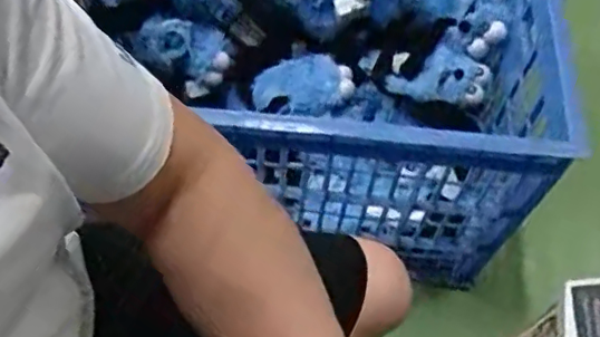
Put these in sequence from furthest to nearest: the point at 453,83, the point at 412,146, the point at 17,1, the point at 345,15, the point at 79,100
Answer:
1. the point at 345,15
2. the point at 453,83
3. the point at 412,146
4. the point at 79,100
5. the point at 17,1

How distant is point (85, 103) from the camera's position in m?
0.320

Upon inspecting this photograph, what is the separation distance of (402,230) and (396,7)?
0.468m

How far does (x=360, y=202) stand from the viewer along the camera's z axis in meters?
0.892

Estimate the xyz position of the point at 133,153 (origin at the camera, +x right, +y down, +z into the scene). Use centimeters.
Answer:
(-9.0, -0.8, 34.1)

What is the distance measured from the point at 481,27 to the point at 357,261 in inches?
20.66

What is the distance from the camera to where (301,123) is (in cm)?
73.1

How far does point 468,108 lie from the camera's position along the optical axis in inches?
40.24

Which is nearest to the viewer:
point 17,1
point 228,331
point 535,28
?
point 17,1

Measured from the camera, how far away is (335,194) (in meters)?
0.884

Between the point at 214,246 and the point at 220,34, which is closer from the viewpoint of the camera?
the point at 214,246

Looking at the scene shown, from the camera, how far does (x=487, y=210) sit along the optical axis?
0.883m

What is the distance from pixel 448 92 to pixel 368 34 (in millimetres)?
267

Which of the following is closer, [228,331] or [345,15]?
[228,331]

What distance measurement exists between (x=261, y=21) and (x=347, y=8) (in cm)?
16.2

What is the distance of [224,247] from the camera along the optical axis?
400 mm

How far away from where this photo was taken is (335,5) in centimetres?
115.8

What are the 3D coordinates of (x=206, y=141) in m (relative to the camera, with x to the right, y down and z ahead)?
(-0.061, -0.018, 0.412)

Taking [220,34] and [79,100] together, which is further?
[220,34]

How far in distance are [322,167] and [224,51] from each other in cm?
46.5

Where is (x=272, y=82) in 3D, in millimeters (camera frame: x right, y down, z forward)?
(-51, -162, 1179)

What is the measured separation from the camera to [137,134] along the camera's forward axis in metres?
0.342
